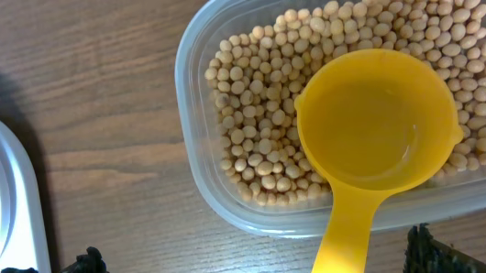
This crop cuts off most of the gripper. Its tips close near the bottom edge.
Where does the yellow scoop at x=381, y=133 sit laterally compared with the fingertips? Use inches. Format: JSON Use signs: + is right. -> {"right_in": 2.6}
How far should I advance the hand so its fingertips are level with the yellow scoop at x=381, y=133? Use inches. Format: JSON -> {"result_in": 2.6}
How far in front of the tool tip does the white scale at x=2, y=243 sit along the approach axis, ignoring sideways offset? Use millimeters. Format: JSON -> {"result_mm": 94}
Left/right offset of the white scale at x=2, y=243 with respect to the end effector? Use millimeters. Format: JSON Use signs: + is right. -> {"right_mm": -175}
